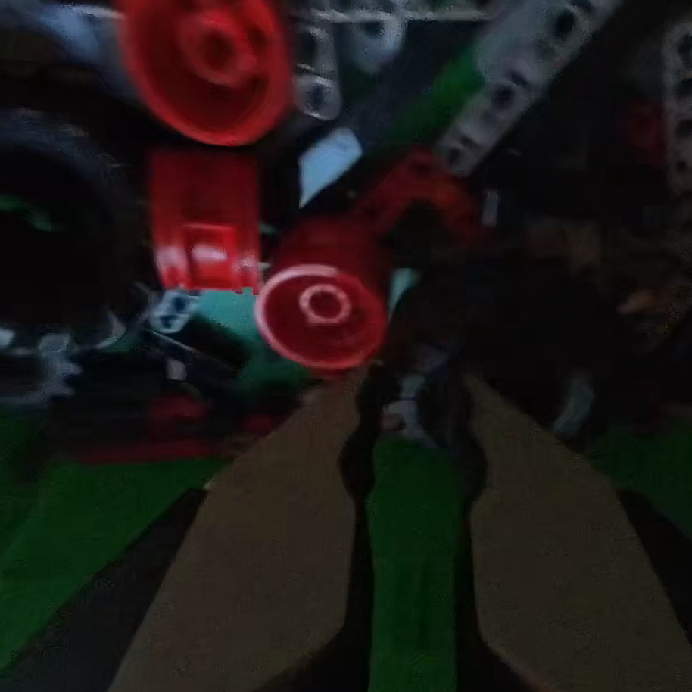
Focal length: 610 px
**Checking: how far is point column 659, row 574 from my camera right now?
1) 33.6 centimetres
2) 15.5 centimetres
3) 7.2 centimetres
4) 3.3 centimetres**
3

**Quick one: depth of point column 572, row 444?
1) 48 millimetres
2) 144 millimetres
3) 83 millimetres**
2

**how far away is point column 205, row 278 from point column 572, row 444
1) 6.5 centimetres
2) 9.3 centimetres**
2

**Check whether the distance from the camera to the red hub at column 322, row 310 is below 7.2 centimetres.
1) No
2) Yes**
1

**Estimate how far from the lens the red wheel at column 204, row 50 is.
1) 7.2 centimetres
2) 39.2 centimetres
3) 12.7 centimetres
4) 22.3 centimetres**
3

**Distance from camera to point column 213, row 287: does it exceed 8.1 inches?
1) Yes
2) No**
2

